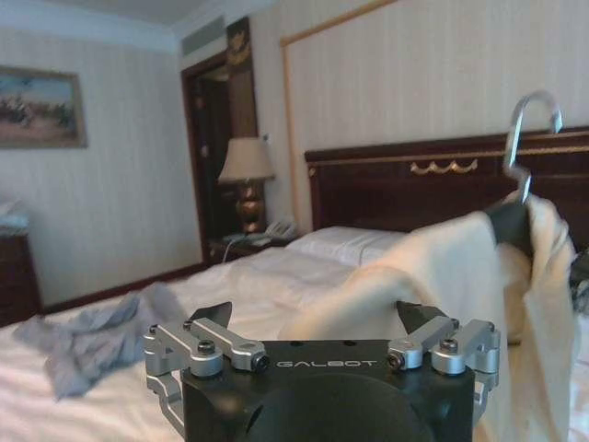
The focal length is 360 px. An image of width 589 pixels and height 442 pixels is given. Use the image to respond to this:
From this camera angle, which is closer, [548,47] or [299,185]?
[548,47]

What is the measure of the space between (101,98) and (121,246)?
1346mm

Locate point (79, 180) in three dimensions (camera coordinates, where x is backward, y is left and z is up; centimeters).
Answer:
(-313.9, 189.2, 39.4)

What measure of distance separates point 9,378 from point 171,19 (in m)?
3.375

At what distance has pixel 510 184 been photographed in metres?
1.676

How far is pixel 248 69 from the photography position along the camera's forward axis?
2898 millimetres

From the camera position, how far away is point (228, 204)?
152.78 inches

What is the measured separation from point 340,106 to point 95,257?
2.535 meters

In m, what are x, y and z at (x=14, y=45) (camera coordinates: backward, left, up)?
(-2.762, 2.168, 1.387)

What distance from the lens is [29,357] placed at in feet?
3.635

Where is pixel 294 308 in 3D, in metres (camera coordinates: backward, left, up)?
(-1.336, 0.009, -0.301)

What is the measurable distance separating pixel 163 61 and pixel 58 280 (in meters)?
2.279

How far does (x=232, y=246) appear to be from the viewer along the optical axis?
8.388ft

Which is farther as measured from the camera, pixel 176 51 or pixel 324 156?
pixel 176 51

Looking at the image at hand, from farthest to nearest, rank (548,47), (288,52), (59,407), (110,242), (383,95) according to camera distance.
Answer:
(110,242) → (288,52) → (383,95) → (548,47) → (59,407)

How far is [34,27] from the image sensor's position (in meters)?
2.838

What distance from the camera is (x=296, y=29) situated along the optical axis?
249.1cm

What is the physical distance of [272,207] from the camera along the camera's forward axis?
300.2cm

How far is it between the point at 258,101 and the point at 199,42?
1.026 meters

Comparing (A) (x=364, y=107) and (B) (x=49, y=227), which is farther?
(B) (x=49, y=227)

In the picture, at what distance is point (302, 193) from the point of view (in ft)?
8.934

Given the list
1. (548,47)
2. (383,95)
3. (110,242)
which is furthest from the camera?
(110,242)

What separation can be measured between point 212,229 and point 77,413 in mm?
3169
